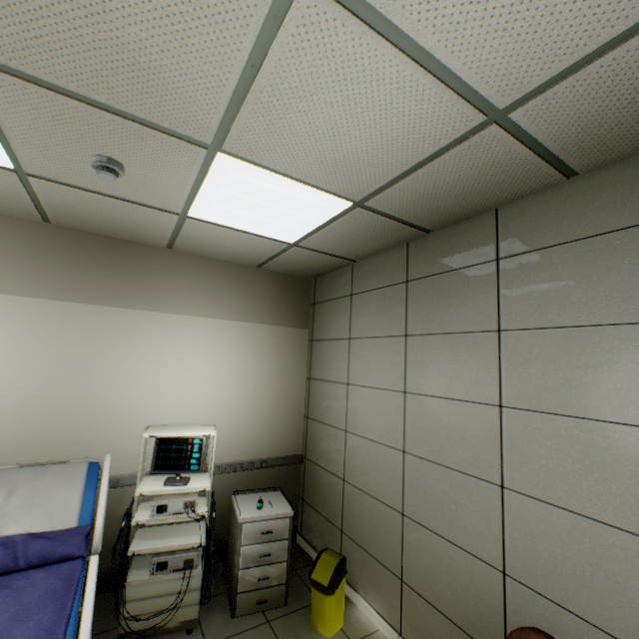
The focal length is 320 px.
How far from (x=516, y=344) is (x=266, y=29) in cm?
205

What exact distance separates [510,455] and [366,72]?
218cm

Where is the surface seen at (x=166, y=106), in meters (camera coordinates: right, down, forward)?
(-0.71, -0.98, 1.47)

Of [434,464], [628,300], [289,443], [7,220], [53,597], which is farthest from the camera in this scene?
[289,443]

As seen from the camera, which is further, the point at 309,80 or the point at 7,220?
the point at 7,220

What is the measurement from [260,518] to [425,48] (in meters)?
3.36

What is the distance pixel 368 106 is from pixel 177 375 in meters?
3.04

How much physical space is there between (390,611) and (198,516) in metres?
1.75

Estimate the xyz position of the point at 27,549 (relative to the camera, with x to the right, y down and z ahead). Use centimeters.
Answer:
(-177, 139, 193)

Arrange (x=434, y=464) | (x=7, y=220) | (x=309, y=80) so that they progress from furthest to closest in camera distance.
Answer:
(x=7, y=220)
(x=434, y=464)
(x=309, y=80)

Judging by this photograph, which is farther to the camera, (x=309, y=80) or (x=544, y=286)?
(x=544, y=286)

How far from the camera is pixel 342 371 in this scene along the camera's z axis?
353cm

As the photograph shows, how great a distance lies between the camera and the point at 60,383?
2.88 metres

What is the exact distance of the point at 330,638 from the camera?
2539 millimetres

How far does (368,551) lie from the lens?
9.45ft

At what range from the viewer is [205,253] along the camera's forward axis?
11.5 feet

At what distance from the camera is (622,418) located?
1.55m

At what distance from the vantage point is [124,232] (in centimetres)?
302

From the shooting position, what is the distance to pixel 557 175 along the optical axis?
1.83m

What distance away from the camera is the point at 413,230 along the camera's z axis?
265cm

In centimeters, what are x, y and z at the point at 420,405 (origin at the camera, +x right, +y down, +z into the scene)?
(82, 70, 258)

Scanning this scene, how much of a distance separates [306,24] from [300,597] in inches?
159

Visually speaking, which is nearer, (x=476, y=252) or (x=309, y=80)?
(x=309, y=80)
